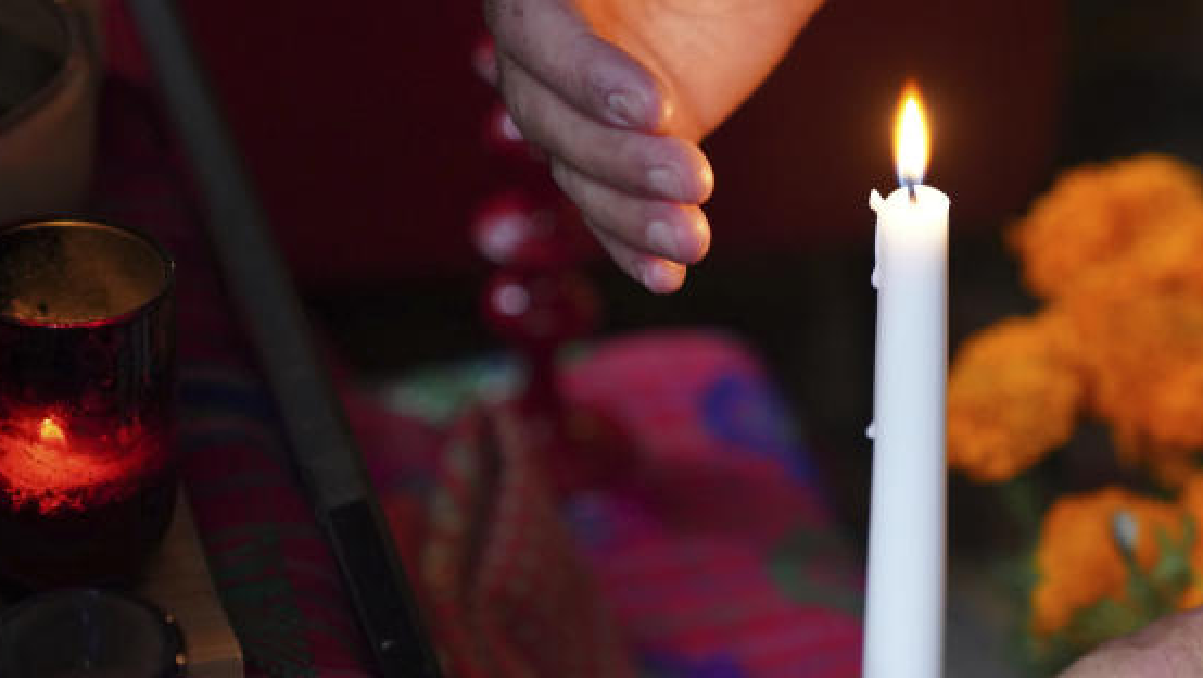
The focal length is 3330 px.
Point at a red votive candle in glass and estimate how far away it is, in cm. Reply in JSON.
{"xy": [57, 405], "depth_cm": 88.9}
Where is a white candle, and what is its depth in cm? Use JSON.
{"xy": [908, 450], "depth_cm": 86.9}
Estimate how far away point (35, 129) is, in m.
1.027
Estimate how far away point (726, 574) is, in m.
1.364
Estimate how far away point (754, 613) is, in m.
1.331
